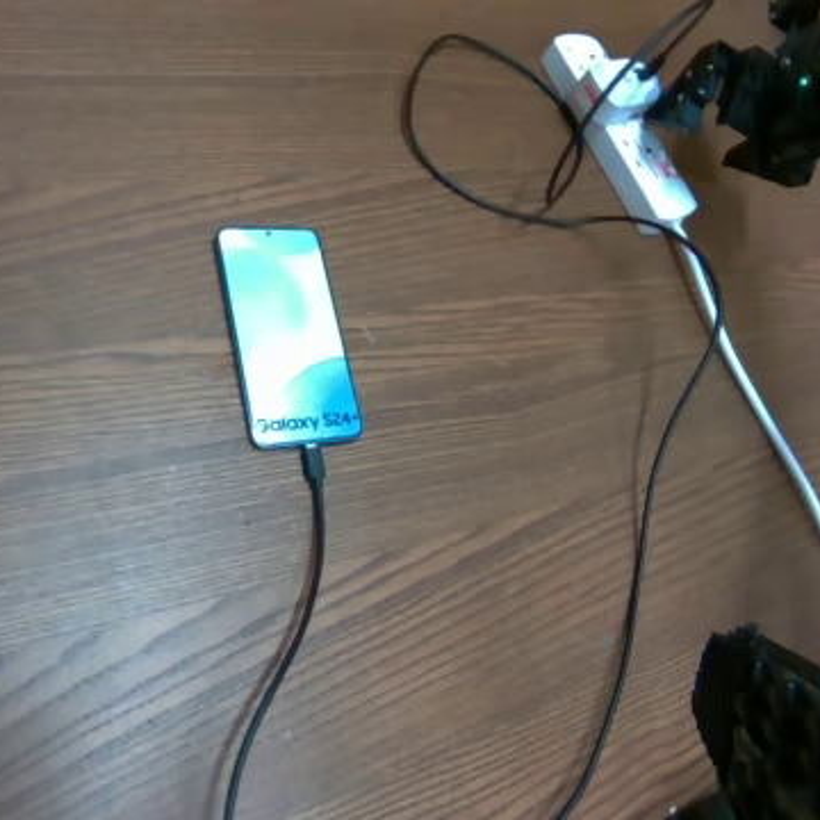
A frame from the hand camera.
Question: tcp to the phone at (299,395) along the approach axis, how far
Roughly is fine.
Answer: 0.36 meters.

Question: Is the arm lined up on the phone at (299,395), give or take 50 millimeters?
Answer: No.

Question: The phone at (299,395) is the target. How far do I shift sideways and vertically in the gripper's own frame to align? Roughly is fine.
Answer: 0.01 meters left; 0.13 meters down.

